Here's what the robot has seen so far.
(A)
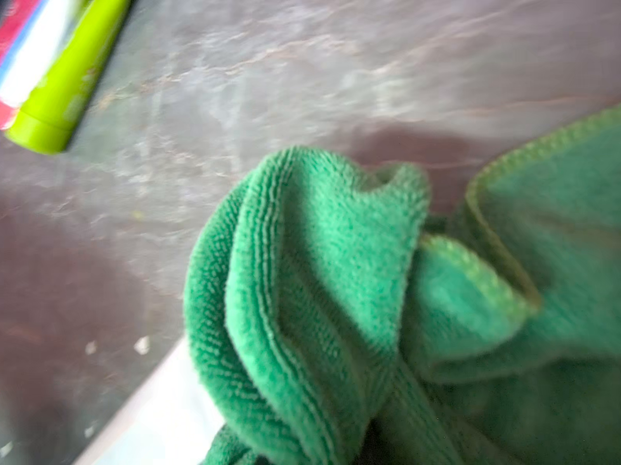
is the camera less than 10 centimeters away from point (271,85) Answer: no
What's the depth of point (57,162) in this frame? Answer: 22.7 centimeters
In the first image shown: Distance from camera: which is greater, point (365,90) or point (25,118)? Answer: point (25,118)
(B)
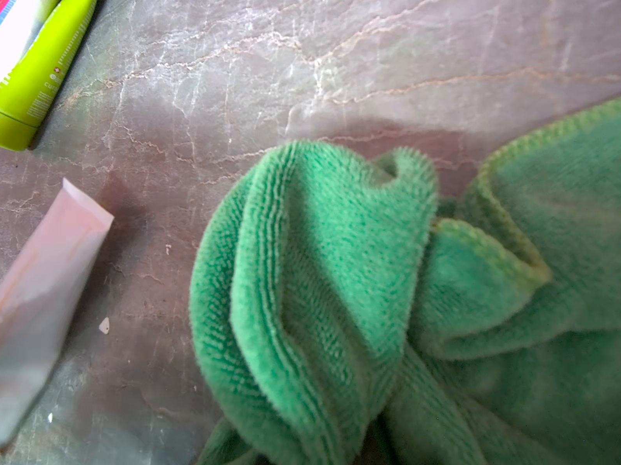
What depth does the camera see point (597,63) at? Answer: 8.2 centimeters
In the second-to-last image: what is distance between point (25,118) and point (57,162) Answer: 3.5 centimeters
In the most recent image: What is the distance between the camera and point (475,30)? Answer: 9.9 centimeters
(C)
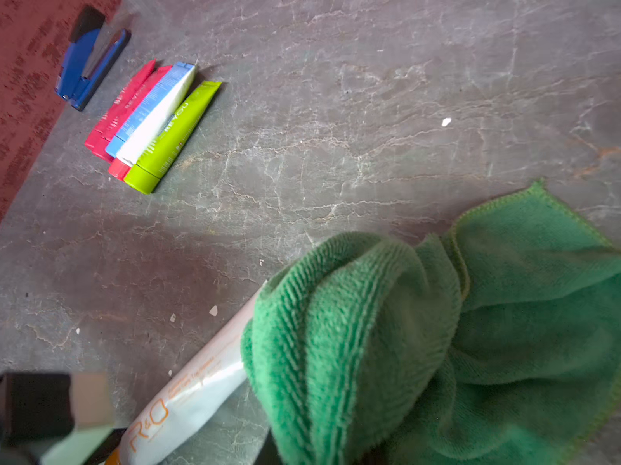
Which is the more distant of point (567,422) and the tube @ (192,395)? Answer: the tube @ (192,395)
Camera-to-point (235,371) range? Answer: 19.2 centimeters
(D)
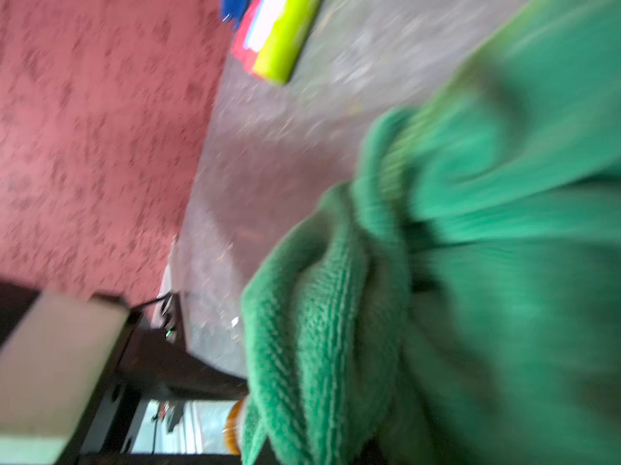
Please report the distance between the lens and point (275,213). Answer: 21.2 centimeters
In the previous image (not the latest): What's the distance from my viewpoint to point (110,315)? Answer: 29.5 centimeters
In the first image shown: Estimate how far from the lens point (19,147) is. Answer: 26.6 centimeters
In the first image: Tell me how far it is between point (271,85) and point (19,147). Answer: 29.3 centimeters
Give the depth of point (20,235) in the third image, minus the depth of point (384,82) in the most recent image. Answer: 30.6 centimeters
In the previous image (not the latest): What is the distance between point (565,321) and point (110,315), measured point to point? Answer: 39.0 centimeters
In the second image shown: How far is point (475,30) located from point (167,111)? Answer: 16.7 centimeters
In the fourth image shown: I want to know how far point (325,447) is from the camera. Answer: 5.7 centimeters
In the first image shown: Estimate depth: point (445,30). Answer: 9.9 centimeters
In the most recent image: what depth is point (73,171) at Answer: 55.9 centimeters
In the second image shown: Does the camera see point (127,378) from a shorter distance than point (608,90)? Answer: no
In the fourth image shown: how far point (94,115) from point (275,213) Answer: 55.6 centimeters
